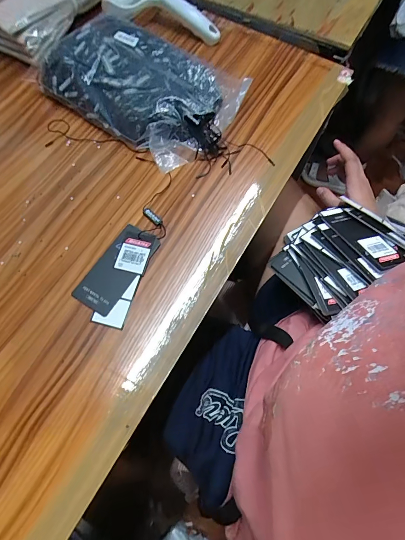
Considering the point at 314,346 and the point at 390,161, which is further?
the point at 390,161

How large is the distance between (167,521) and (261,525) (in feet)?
3.20

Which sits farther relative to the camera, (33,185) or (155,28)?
(155,28)

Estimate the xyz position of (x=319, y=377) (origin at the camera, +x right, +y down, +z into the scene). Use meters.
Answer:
(0.078, 0.072, 0.205)

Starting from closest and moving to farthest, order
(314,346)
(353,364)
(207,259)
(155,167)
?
(353,364), (314,346), (207,259), (155,167)

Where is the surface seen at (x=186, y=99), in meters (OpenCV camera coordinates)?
(-0.021, -0.221, 0.395)

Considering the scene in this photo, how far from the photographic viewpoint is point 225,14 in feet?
1.73

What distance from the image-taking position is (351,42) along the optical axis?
1.632 ft

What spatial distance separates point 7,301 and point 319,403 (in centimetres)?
32.8

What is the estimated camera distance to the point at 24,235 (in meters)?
0.37

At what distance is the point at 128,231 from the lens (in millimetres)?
373

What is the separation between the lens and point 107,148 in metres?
0.42

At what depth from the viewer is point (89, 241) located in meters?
0.37

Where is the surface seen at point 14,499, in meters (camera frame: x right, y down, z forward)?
(-0.168, 0.205, 0.272)

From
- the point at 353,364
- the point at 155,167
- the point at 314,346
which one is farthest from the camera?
the point at 155,167

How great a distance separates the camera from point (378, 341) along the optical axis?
8.11 inches

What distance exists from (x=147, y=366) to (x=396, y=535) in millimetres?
242

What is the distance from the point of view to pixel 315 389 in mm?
199

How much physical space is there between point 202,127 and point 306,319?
299 millimetres

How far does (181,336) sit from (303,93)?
16.39 inches

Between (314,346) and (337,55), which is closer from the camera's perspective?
(314,346)

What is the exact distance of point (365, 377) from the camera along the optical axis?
181mm

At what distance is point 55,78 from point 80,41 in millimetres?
60
